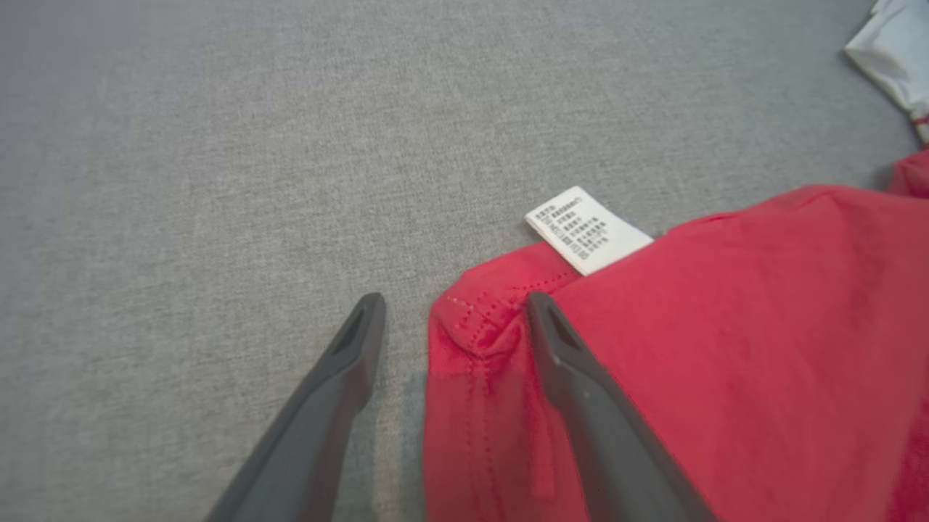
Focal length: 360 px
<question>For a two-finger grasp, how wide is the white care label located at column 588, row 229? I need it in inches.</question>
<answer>Around 1.2 inches</answer>
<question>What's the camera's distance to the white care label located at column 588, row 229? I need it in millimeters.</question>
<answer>Around 113 millimeters</answer>
